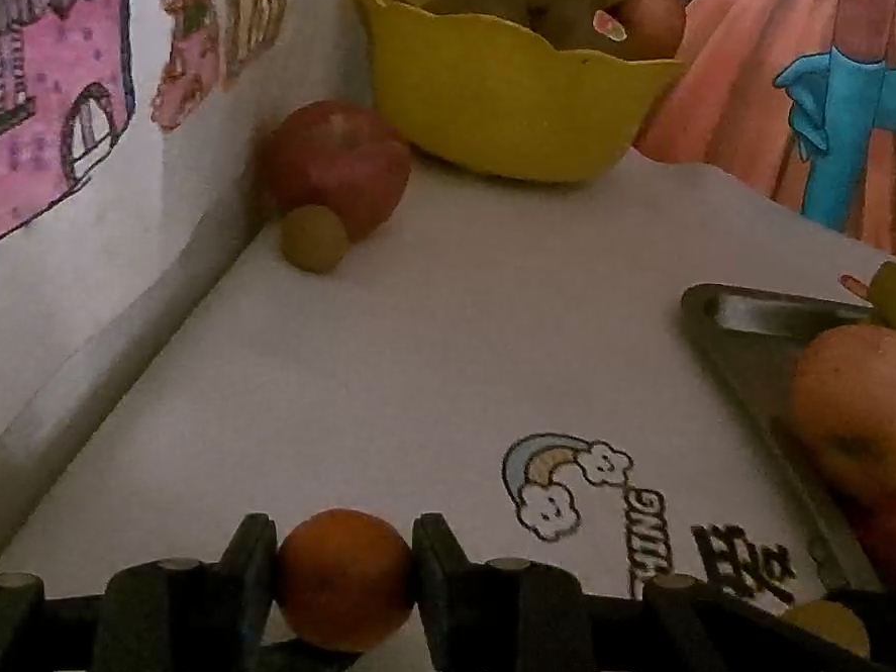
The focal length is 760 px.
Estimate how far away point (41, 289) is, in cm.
17.8
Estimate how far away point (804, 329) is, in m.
0.352
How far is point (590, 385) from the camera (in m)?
0.289
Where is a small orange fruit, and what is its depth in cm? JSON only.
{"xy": [343, 591], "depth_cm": 13.6}
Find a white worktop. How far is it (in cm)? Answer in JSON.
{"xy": [437, 344], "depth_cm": 29.8}
